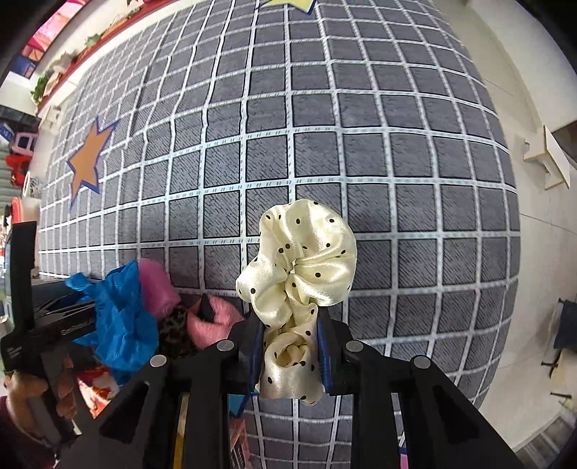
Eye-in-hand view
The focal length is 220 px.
> Estimate how far from the lens pixel (x=228, y=99) is.
Options: 10.5 centimetres | 3.3 centimetres | 5.9 centimetres | 18.5 centimetres
18.5 centimetres
> How far back from the lens is pixel (x=246, y=206)?
Options: 39.9 centimetres | 19.0 centimetres
19.0 centimetres
> how about pixel (x=265, y=183), is it farther than 40 centimetres from the camera
Options: Yes | No
No
> What's the z-distance of pixel (x=339, y=187) from the camera?
Options: 17.5 centimetres | 33.3 centimetres | 63.3 centimetres | 120.4 centimetres
17.5 centimetres
